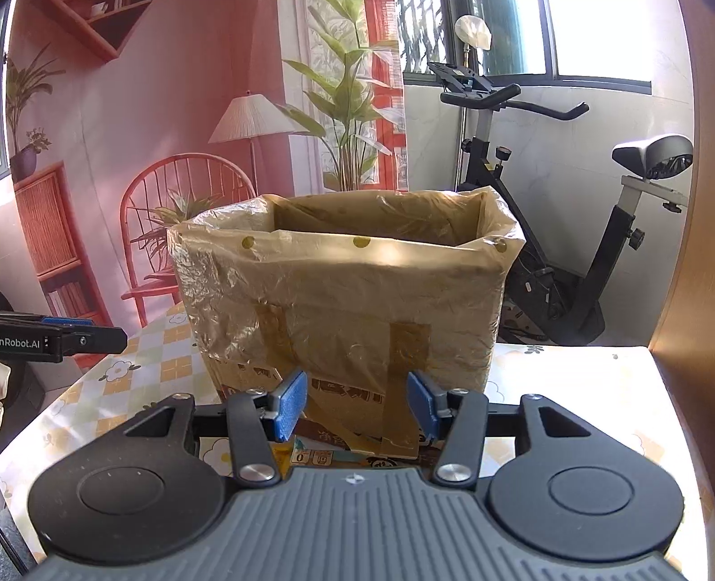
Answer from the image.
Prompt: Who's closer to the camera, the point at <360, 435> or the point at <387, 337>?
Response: the point at <387, 337>

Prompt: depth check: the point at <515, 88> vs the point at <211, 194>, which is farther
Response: the point at <211, 194>

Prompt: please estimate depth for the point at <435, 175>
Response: approximately 147.0 cm

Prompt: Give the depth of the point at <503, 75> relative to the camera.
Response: approximately 121.9 cm

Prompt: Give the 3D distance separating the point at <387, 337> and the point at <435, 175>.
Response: approximately 140.5 cm

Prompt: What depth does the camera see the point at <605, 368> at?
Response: approximately 37.0 cm

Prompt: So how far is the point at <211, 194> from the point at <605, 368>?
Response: approximately 94.9 cm

